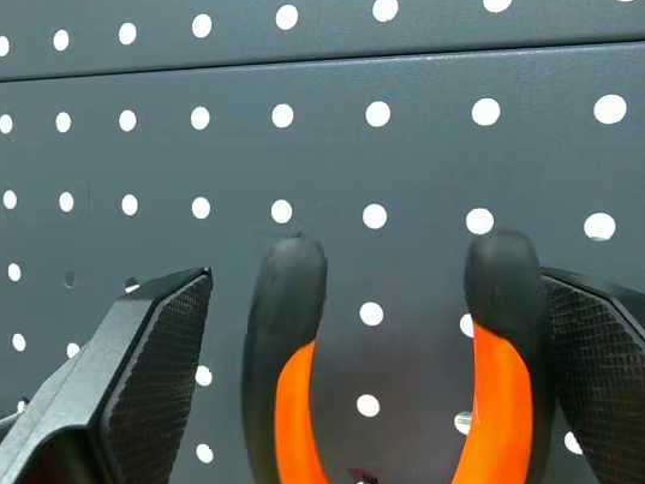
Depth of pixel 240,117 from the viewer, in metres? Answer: The camera is 0.15 metres from pixel 240,117.
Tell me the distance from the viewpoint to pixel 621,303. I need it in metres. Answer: 0.07 metres, roughly.
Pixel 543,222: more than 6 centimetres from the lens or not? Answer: Yep
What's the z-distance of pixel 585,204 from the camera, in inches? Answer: Close to 5 inches.
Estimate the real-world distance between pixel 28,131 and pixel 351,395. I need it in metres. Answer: roughly 0.15 metres
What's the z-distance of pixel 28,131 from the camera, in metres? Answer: About 0.18 metres.
